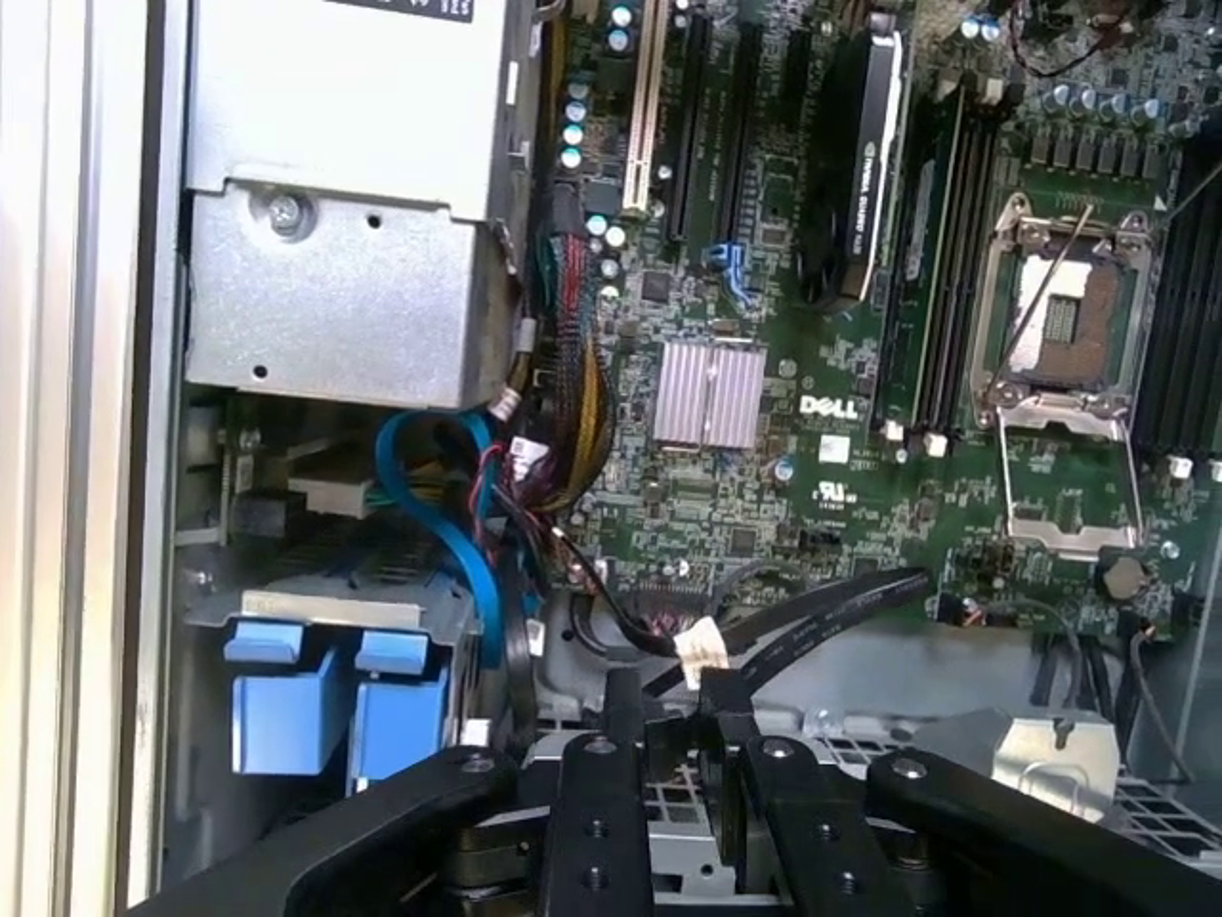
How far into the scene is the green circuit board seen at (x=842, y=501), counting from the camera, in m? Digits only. 0.335
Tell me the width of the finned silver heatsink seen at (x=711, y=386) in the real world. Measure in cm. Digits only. 4.2
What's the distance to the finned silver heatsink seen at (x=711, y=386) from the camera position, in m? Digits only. 0.316
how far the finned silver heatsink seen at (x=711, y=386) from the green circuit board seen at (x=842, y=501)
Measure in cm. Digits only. 8.0
